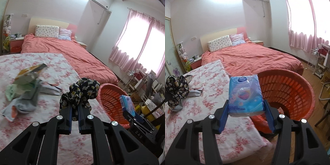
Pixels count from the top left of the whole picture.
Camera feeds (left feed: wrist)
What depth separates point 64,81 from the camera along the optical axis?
0.319 m

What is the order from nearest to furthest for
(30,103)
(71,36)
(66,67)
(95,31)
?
(30,103)
(66,67)
(71,36)
(95,31)

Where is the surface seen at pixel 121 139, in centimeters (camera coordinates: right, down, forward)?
(3.2, 4.5, 4.4)

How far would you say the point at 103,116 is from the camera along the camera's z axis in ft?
0.833

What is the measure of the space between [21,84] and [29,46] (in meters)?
1.299

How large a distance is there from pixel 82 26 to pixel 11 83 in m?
2.943

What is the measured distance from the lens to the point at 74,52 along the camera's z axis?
1.442 meters

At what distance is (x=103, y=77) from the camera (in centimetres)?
106.9

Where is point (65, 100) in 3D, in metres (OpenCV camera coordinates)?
(-0.025, 0.027, 0.113)

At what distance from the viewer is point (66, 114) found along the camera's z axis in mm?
81

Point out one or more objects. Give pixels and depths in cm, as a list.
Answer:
- black floral cloth (82, 91): 11.9 cm
- basket (108, 100): 53.0 cm
- yellow snack bag (29, 74): 16.0 cm
- coral quilt (70, 53): 134.0 cm
- pack (127, 103): 19.8 cm
- grey envelope (51, 89): 24.3 cm

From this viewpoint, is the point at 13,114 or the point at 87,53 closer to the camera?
the point at 13,114

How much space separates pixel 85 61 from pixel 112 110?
95.2 centimetres

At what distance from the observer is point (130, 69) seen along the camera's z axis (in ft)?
6.799

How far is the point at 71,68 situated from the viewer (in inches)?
16.50

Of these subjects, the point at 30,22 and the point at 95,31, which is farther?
the point at 95,31

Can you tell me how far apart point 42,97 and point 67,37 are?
7.677ft

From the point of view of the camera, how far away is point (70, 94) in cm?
11.2
